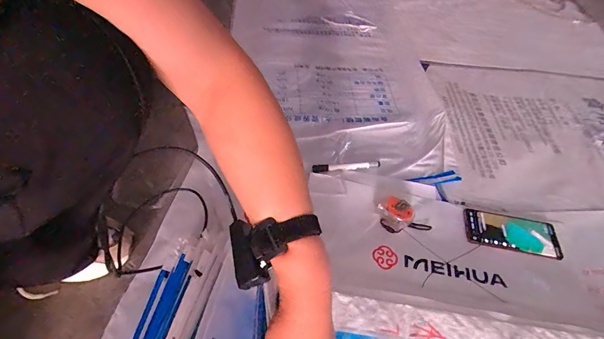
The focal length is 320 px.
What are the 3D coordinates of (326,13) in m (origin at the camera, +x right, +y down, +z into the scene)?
(0.091, -0.573, 1.194)

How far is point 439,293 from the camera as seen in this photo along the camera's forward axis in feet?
1.68

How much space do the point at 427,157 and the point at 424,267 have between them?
0.881 ft

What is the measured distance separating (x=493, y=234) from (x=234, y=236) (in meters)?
0.50

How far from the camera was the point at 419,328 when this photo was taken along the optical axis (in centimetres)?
45.4

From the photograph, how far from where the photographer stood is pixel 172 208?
23.34 inches

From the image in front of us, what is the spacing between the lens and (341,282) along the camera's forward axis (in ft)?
1.65

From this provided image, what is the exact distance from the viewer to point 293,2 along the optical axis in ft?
4.09

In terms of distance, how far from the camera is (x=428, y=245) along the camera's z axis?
1.946ft

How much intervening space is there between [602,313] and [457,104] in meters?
0.56

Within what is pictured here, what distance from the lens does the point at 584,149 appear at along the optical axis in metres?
0.78

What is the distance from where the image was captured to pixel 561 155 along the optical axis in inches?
30.22

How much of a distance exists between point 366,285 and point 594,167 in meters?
0.66

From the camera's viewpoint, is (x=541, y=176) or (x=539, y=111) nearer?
(x=541, y=176)

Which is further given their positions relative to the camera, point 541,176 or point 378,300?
point 541,176

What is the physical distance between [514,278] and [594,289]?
14.6 cm

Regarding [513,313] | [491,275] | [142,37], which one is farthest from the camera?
[491,275]

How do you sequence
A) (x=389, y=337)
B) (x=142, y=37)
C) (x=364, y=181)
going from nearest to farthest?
(x=142, y=37) → (x=389, y=337) → (x=364, y=181)

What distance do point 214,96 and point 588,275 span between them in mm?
703

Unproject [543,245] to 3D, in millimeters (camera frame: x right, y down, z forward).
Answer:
(447, 140, 600)

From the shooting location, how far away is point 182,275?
43.1cm

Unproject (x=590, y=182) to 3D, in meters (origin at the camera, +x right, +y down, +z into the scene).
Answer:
(0.651, 0.028, 0.735)

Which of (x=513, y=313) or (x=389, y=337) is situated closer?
(x=389, y=337)
